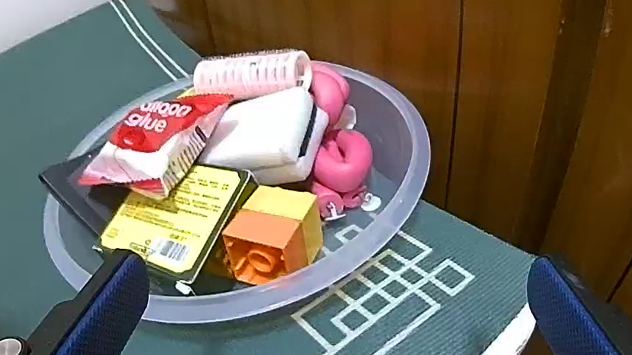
Input: need width of the pink hair roller
Answer in cm.
Output: 2.4
Input: What is the distance between the pink hair roller near x=255, y=68 and the yellow-labelled box near x=181, y=211, measured point to point (cm)?
Output: 8.0
Input: Give the 3D distance separating the red balloon glue packet near x=152, y=137 and the white block near x=266, y=134. Answer in cm.
Output: 5.2
